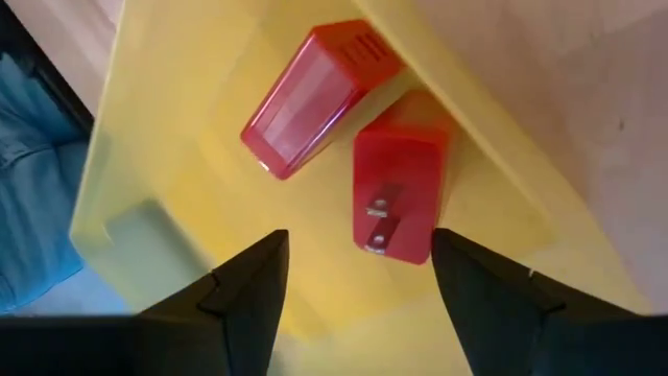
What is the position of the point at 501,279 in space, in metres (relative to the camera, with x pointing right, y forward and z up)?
(0.035, 0.070, -0.019)

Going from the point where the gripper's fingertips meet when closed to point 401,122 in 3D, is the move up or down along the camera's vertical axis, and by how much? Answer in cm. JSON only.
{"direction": "up", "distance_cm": 4.0}

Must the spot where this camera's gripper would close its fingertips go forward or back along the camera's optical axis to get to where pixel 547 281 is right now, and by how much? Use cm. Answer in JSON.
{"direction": "back", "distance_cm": 4.0}

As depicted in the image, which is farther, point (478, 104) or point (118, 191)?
point (118, 191)

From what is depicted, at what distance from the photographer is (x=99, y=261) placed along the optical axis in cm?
24.1

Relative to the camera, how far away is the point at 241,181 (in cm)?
22.5

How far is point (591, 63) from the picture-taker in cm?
11.6

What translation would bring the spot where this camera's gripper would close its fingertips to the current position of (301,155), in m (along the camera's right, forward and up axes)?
(-0.023, 0.024, 0.031)

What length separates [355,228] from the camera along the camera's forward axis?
0.402 ft

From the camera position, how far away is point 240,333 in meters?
0.067

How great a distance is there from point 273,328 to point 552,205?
125mm

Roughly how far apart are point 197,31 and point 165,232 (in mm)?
179

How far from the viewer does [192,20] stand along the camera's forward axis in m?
0.183

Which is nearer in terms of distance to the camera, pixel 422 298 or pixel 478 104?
pixel 478 104

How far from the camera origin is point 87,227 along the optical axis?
0.775 ft

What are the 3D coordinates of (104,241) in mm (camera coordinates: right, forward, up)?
(-168, 250, -41)

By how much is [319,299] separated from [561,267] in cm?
15.3

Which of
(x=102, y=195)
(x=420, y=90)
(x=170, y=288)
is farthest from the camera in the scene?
(x=170, y=288)

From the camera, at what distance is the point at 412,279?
198 millimetres

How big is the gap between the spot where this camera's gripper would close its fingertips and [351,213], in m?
0.087

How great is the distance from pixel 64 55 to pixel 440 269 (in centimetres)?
30.2

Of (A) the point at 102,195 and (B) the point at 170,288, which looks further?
(B) the point at 170,288

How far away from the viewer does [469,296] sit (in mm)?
83

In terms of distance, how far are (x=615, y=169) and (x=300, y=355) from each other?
261 mm

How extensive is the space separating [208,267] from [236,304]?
25.7 cm

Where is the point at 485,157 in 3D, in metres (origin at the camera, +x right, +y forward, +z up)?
(0.067, 0.147, 0.013)

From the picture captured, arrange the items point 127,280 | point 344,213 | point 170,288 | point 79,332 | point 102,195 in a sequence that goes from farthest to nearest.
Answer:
point 170,288 → point 127,280 → point 102,195 → point 344,213 → point 79,332
